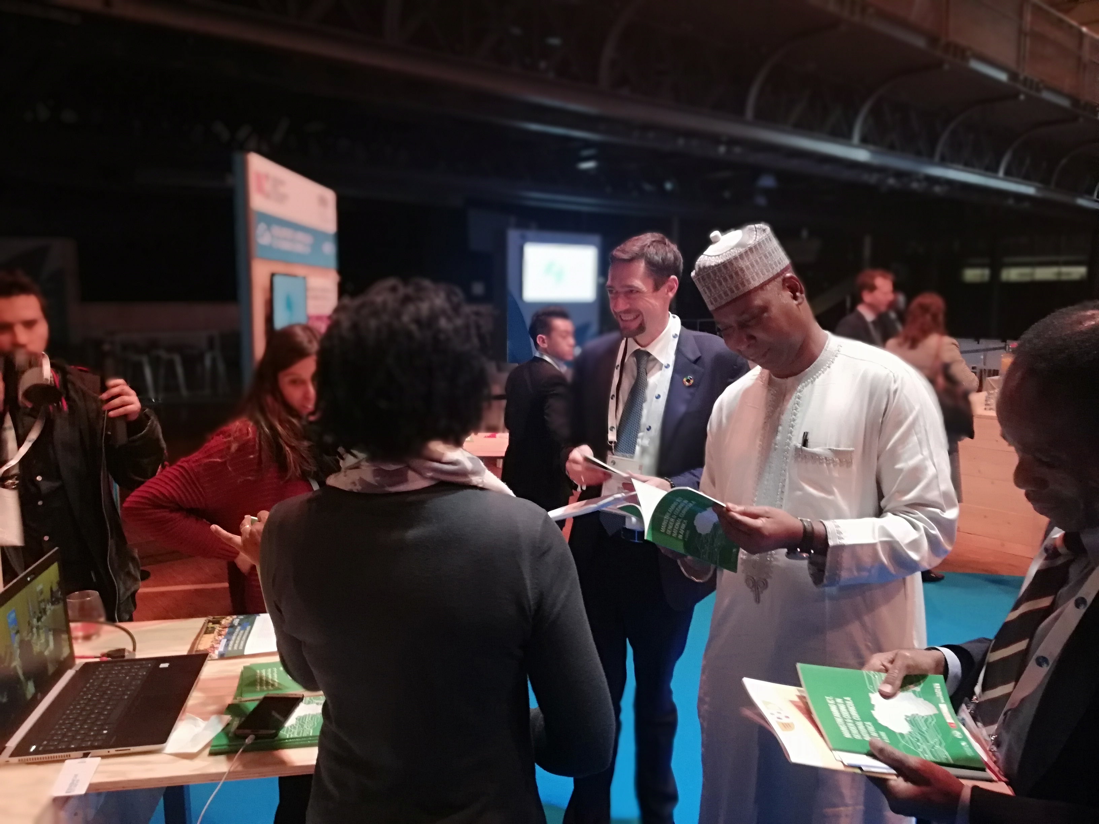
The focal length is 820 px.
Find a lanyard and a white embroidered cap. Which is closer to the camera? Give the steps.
Lanyard: pixel (618, 397), depth ≈ 198.1 cm
White embroidered cap: pixel (739, 264), depth ≈ 149.5 cm
Compare the depths: 149.5 < 198.1
Answer: white embroidered cap
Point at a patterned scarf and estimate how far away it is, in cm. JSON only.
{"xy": [415, 471], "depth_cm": 103.3}
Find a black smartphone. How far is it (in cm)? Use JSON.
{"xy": [267, 716], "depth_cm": 141.4}
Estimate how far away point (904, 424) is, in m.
1.439
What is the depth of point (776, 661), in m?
1.604
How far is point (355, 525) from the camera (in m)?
1.024
